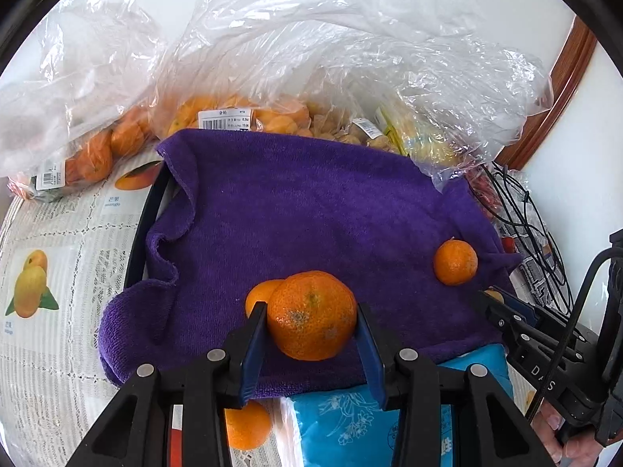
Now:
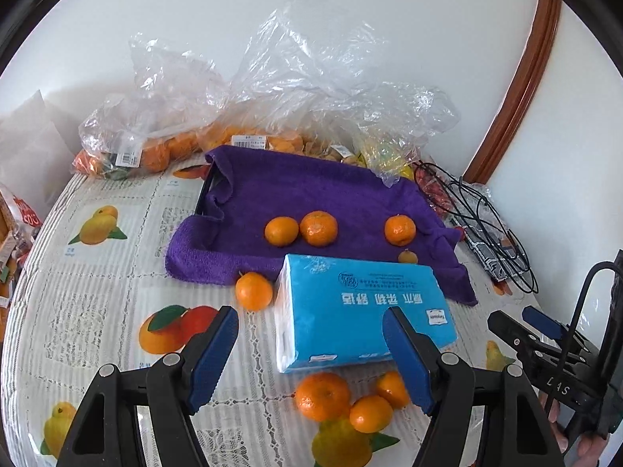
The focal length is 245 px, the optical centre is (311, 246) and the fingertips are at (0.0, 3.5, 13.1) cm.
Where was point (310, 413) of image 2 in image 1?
out of view
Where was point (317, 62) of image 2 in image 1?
out of view
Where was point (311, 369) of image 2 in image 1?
out of view
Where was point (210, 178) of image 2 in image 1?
[158, 193]
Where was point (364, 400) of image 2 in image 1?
out of view
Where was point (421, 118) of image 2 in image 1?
[518, 101]
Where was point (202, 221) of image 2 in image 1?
[143, 294]
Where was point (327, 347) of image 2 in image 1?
out of view
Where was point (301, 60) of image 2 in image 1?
out of view
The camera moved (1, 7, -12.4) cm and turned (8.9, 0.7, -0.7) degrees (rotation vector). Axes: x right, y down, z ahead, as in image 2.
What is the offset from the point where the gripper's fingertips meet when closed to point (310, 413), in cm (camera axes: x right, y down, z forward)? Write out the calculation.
In image 1: out of view, so can't triangulate
Depth by eye ≈ 14.8 cm
Right of the camera ≈ 0.0 cm
Down from the camera ≈ 12.1 cm
Offset = (right, down, depth) − fingertips = (0.0, 12.1, 14.8) − (0.0, 3.5, 13.1) = (0.0, 8.6, 1.7) cm
If I closed now, would that point be between the fingertips? no
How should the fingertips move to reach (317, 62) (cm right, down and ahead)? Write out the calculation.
In image 1: out of view, so can't triangulate
Depth by eye ≈ 17.4 cm
Right of the camera ≈ 0.6 cm
Down from the camera ≈ -16.5 cm
Offset = (right, down, depth) − fingertips = (0.6, -16.5, 17.4) − (0.0, 3.5, 13.1) = (0.6, -20.0, 4.3) cm
If I closed now, would that point be between the fingertips? no
